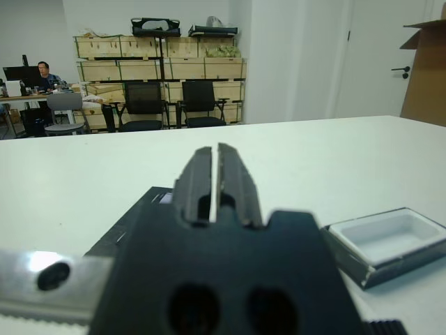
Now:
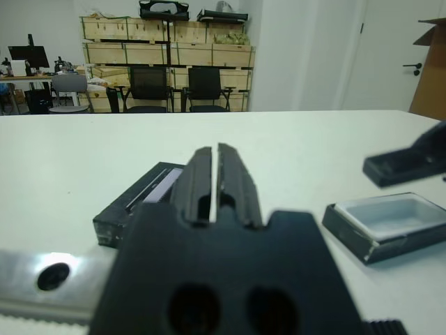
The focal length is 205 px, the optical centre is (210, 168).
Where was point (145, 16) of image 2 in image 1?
[137, 34]
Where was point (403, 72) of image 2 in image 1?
[391, 76]
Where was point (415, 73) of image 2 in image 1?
[404, 76]
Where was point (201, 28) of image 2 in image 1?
[192, 43]
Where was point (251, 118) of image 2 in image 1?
[246, 130]
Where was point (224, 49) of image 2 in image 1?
[216, 62]
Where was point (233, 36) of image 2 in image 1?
[224, 49]
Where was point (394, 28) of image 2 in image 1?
[380, 35]
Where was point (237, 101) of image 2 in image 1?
[232, 111]
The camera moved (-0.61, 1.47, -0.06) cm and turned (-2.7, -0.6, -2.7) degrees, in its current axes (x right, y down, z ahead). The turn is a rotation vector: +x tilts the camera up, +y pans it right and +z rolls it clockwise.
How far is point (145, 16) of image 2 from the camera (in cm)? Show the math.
Same point in image 1: (137, 34)
Lens distortion: small
Corrected for the turn = (137, 34) rotated by (2.7, 0.6, 2.7) degrees = (144, 17)
Shift in x = 144 - 145 = -1 px, too small to triangulate
Depth: about 243.9 cm
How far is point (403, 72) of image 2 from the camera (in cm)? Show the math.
Same point in image 1: (391, 76)
Lens distortion: small
Corrected for the turn = (391, 76) rotated by (2.7, 0.6, 2.7) degrees = (403, 72)
Shift in x = 403 - 403 = 0 px, too small to triangulate
Depth: about 212.2 cm
